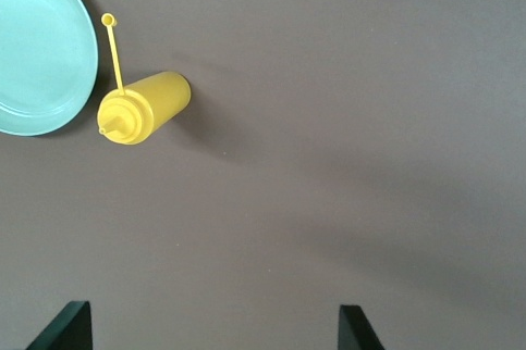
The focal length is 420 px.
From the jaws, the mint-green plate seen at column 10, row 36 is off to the left as seen in the photo.
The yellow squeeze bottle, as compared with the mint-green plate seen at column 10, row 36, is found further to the right in the image.
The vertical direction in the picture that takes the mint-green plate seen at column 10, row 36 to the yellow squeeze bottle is down.
